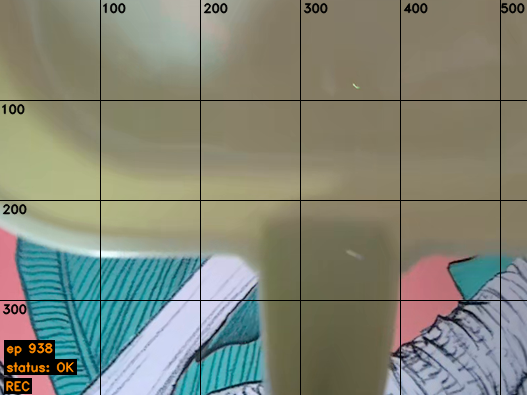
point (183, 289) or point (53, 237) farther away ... point (183, 289)
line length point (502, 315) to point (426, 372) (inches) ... 3.6
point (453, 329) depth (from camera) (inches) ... 16.0
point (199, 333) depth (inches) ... 15.8
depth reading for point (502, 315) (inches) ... 16.2
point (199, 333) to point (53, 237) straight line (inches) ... 14.4
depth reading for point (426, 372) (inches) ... 15.6
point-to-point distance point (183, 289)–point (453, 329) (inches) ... 9.7
